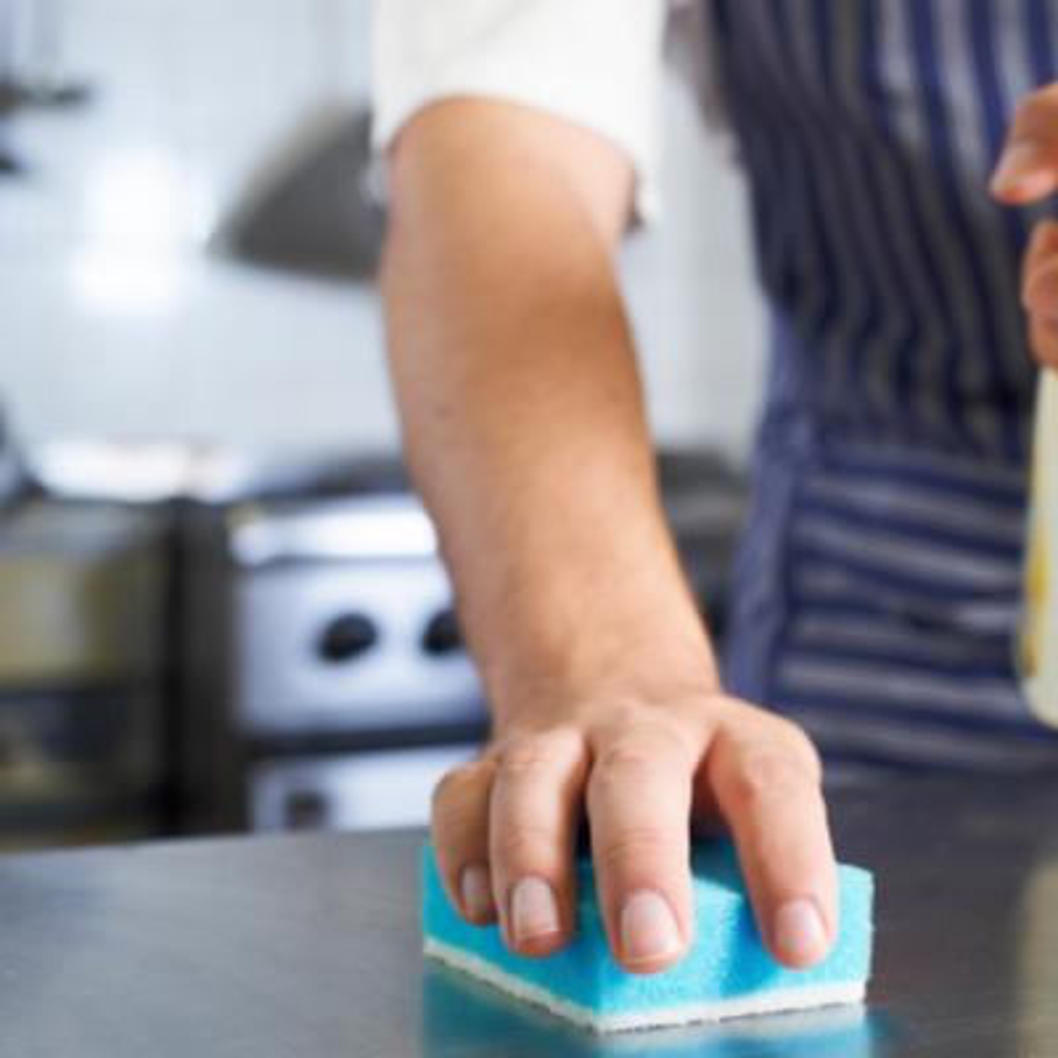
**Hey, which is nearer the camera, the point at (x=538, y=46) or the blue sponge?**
The blue sponge, it seems.

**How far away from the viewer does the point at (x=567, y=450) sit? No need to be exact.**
Looks like 111 cm.

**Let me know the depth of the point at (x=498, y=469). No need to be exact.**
Approximately 112 cm.

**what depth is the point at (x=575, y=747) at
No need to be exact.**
It's about 94 cm away.

